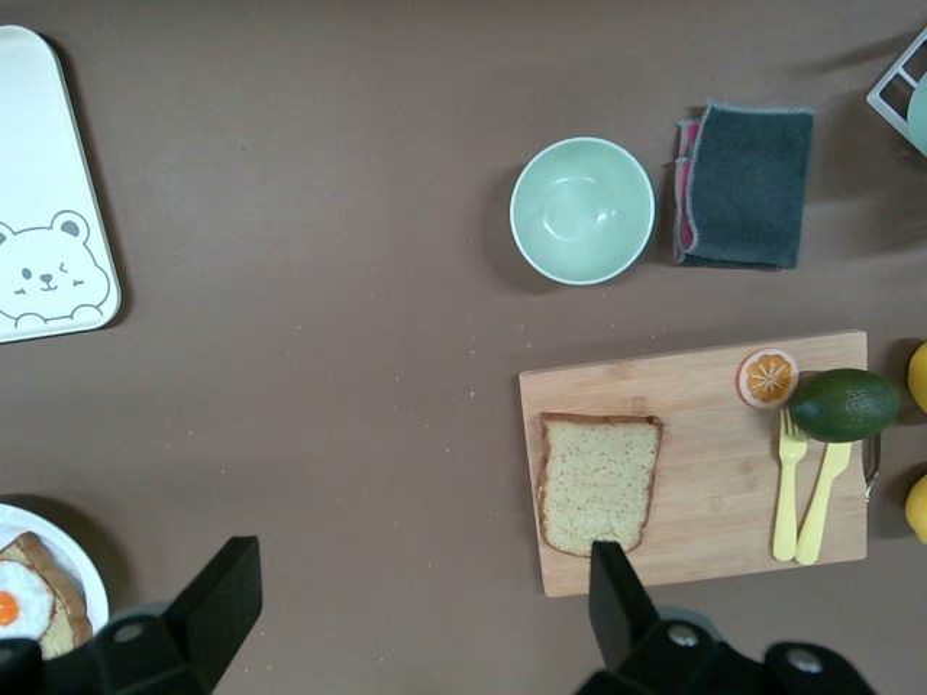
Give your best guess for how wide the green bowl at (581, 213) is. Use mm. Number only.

119

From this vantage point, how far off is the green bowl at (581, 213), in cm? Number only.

50.4

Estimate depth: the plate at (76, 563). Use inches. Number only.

21.9

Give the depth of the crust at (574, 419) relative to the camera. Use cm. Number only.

52.8

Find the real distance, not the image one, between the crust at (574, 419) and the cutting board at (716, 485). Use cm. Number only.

16.3

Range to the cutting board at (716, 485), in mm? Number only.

552

